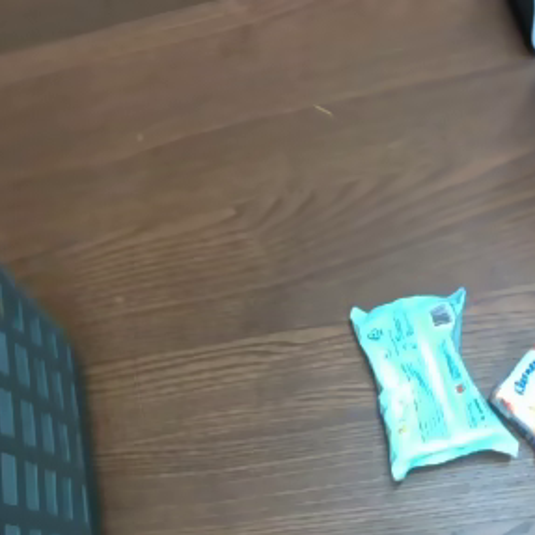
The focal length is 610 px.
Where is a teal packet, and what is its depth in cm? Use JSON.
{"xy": [444, 425], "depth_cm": 39.1}
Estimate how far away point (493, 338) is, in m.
0.438
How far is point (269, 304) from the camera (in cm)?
47.6
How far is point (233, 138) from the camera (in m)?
0.543
